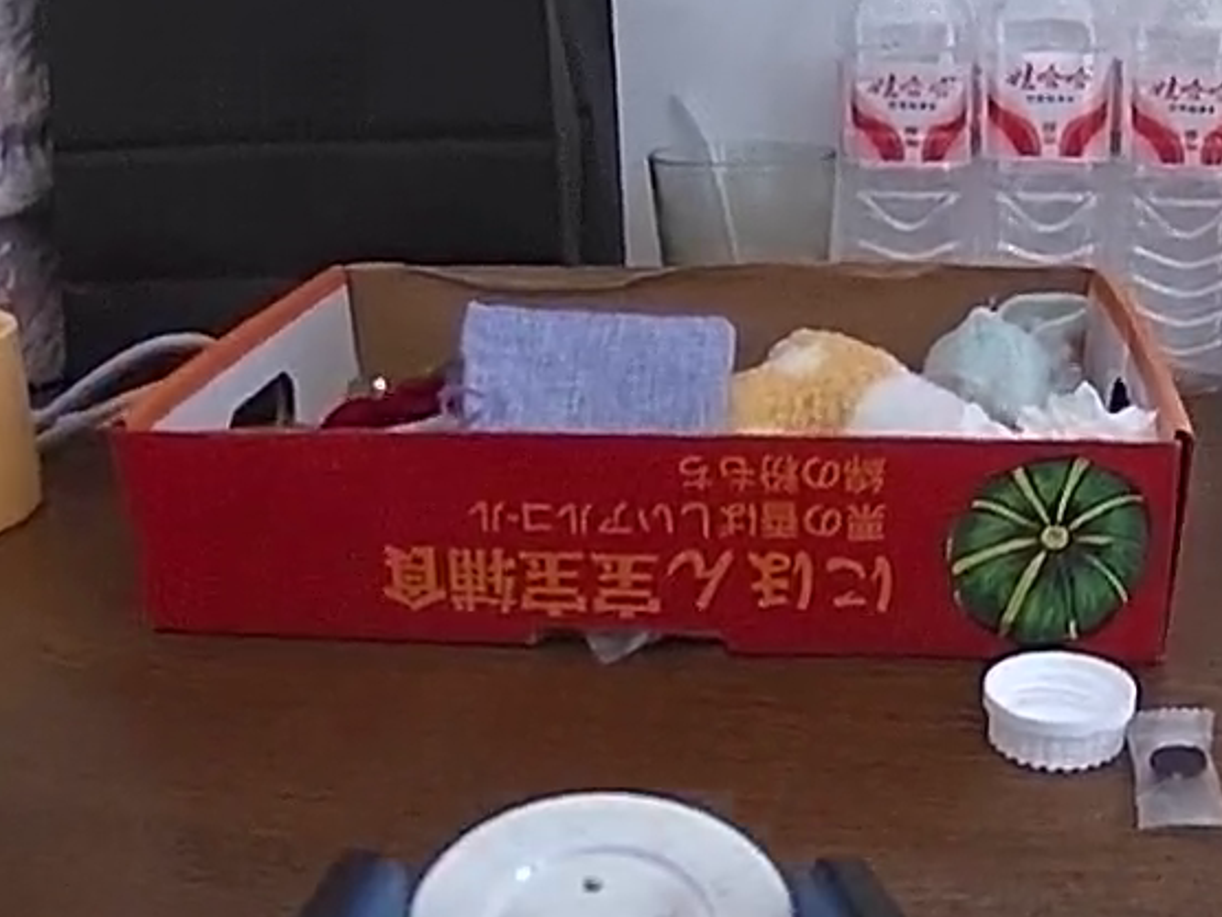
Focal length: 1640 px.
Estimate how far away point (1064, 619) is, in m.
0.470
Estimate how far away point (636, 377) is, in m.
0.565
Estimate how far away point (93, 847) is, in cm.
40.4
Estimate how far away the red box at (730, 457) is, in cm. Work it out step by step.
Actual span ~ 32.6 cm
Edge pixels: (115, 446), (1187, 466)
Span in the image = sqrt((1187 - 115)**2 + (466 - 446)**2) = 1072 px
Depth = focal length * actual span / span in the image = 1640 * 32.6 / 1072 = 49.9 cm
